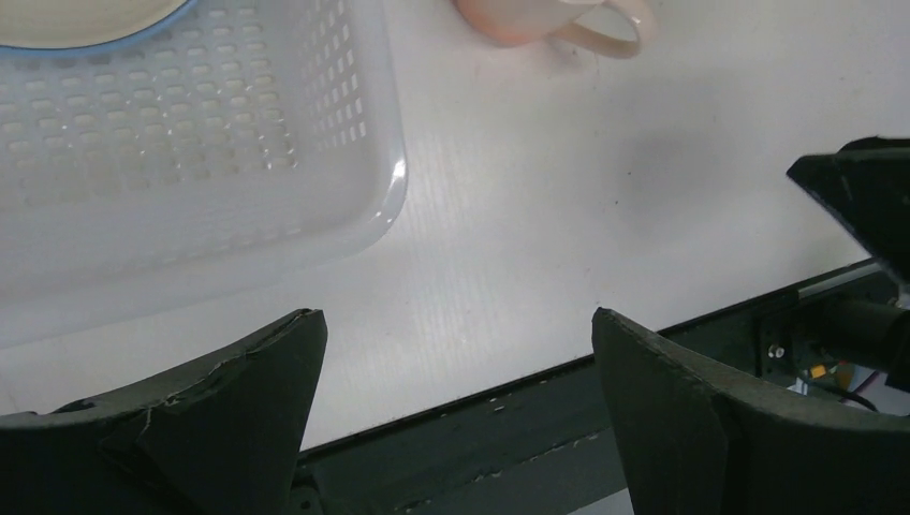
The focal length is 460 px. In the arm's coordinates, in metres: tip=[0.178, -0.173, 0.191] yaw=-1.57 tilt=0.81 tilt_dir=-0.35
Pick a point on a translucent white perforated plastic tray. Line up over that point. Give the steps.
Translucent white perforated plastic tray: pixel (203, 152)
Where the gripper would land: (358, 260)
Offset right in the image ≈ -0.090 m
Offset up in the image ≈ 0.068 m
Image right, in the arm's axes = (cos(yaw), sin(yaw)) = (cos(-1.57), sin(-1.57)) = (0.001, -1.000)
Image up, in the arm's axes = (-sin(yaw), cos(yaw)) = (1.000, 0.001)
Move = offset right × image right + offset up × image up = -0.090 × (0.001, -1.000) + 0.068 × (1.000, 0.001) = (0.068, 0.090) m
Goal = tip + move = (0.178, -0.173) + (0.068, 0.090) = (0.246, -0.083) m
Distance to move = √(0.068² + 0.090²) = 0.113 m
Lined up before moving (within 0.02 m)? 0.113 ≥ 0.02, so no
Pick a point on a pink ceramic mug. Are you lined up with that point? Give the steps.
Pink ceramic mug: pixel (516, 21)
Where the gripper would land: (358, 260)
Offset right in the image ≈ 0.088 m
Offset up in the image ≈ 0.147 m
Image right, in the arm's axes = (cos(yaw), sin(yaw)) = (cos(-1.57), sin(-1.57)) = (0.001, -1.000)
Image up, in the arm's axes = (-sin(yaw), cos(yaw)) = (1.000, 0.001)
Move = offset right × image right + offset up × image up = 0.088 × (0.001, -1.000) + 0.147 × (1.000, 0.001) = (0.147, -0.088) m
Goal = tip + move = (0.178, -0.173) + (0.147, -0.088) = (0.325, -0.261) m
Distance to move = √(0.147² + (-0.088)²) = 0.171 m
Lined up (within 0.02 m)? 0.171 ≥ 0.02, so no
